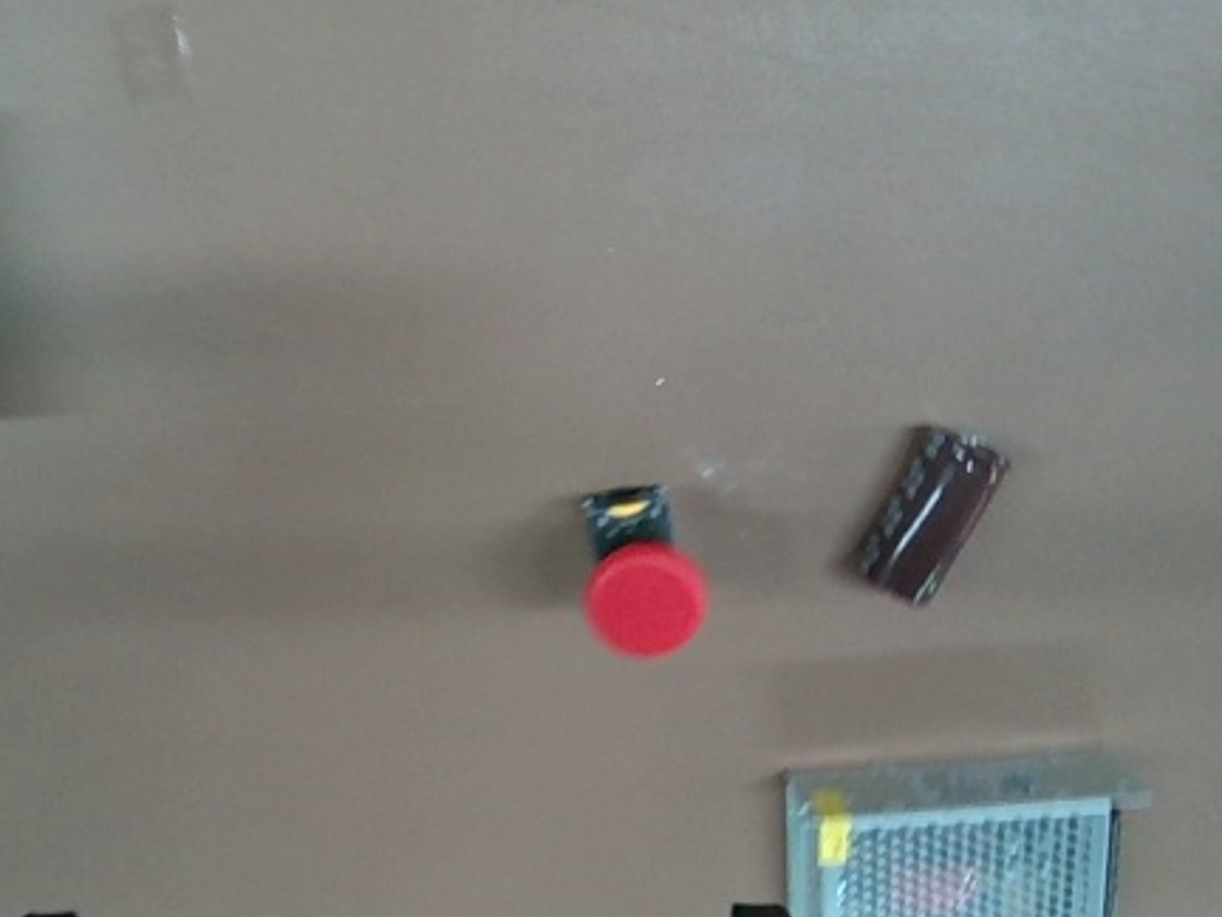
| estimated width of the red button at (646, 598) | 38 mm. |
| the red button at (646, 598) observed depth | 349 mm. |
